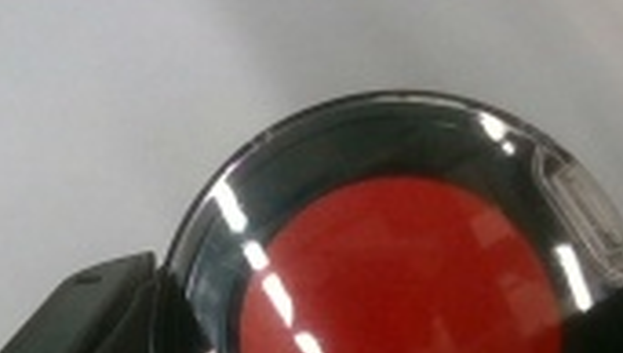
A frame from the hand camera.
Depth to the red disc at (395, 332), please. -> roughly 80 mm
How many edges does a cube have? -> Twelve
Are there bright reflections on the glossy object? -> Yes, there are several bright white reflections on it.
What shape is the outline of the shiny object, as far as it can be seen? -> Round, like a circle
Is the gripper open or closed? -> It can't be told for sure, because the photo doesn't show enough of the gripper.
